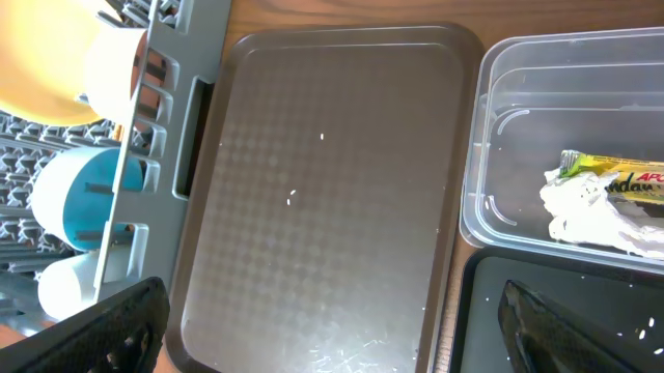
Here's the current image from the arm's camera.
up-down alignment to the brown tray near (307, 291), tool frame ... 16.9cm down
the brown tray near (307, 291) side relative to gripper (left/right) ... left
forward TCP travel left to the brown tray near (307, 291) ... 19.4cm
